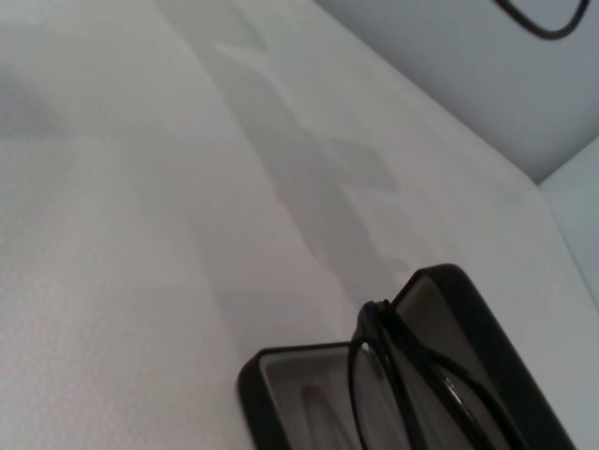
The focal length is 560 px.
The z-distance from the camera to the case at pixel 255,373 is 205 millimetres.
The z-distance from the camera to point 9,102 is 223 millimetres.
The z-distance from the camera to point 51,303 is 186 millimetres.
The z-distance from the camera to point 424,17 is 514 millimetres.
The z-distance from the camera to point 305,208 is 311 millimetres.
